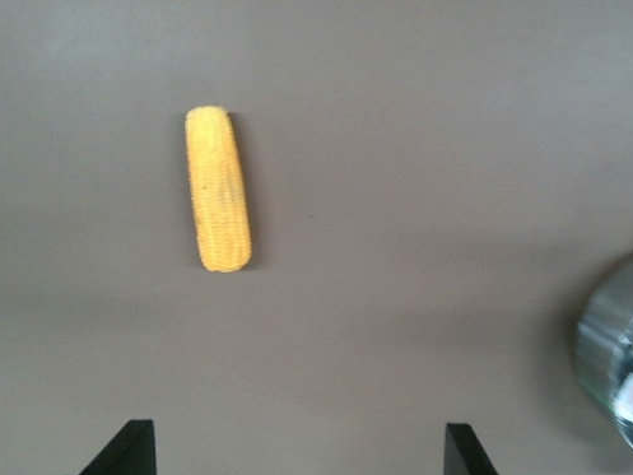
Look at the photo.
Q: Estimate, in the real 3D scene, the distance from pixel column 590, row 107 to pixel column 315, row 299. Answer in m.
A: approx. 0.337 m
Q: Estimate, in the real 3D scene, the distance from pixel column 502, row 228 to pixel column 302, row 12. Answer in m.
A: approx. 0.289 m
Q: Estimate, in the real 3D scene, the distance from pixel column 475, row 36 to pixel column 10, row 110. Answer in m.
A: approx. 0.451 m
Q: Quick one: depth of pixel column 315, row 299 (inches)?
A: approx. 20.8 in
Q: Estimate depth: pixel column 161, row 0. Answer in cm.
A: approx. 46.4 cm
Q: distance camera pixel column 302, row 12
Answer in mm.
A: approx. 462 mm
